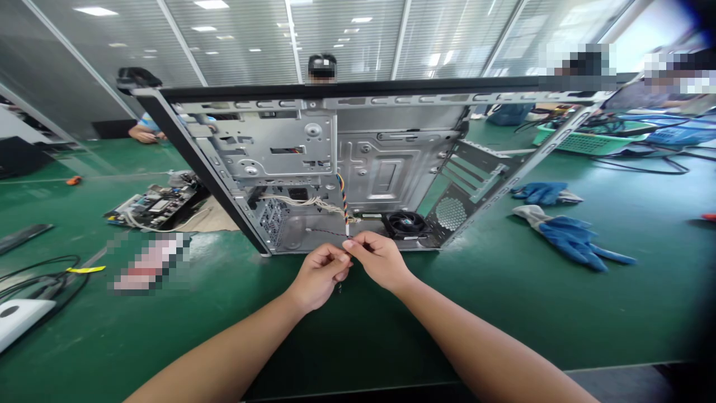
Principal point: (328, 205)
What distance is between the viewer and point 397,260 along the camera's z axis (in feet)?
0.827

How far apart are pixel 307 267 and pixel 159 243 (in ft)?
1.912

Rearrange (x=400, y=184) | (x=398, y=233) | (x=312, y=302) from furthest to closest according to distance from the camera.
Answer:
(x=400, y=184)
(x=398, y=233)
(x=312, y=302)

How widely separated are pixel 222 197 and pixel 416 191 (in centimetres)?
41.8

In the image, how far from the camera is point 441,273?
13.68 inches

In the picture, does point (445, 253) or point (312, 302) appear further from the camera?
point (445, 253)

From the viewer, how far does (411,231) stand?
372 millimetres

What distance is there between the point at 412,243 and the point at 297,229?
0.283 meters

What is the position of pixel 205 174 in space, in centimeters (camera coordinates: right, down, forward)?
(-14.5, -4.9, 20.7)

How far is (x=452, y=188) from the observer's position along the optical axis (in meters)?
0.350

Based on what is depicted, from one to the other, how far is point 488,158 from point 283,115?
30.3 cm

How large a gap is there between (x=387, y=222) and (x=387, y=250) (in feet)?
0.519

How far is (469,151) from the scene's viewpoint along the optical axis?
30.1 centimetres

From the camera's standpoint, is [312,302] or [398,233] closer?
[312,302]

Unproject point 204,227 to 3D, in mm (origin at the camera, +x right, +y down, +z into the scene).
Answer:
(-347, 83, 495)

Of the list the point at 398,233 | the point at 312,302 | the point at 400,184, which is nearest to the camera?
the point at 312,302

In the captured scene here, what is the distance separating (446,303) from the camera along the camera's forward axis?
0.737 ft

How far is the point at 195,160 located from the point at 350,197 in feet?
1.082

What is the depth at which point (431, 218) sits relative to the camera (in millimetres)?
428

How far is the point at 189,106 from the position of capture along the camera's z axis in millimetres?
150

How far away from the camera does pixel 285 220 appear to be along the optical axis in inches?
19.19

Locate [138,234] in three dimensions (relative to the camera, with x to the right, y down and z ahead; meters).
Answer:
(-0.564, 0.113, 0.521)
